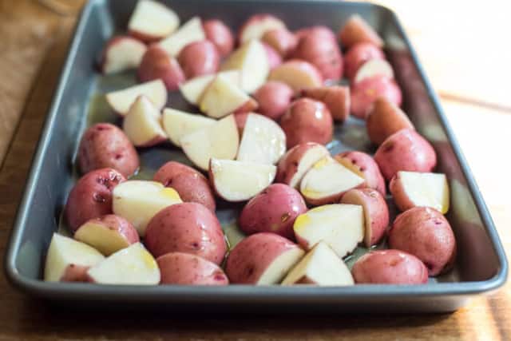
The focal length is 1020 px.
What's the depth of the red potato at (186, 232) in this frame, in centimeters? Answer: 60.4 cm
